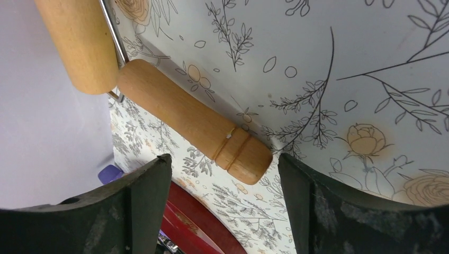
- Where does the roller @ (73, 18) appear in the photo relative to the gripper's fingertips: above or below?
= above
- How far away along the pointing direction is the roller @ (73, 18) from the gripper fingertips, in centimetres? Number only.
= 6.1
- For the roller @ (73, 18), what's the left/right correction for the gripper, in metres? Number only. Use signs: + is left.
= 0.094
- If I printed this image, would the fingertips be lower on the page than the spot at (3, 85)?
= yes
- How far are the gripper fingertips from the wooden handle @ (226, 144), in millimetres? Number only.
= 13
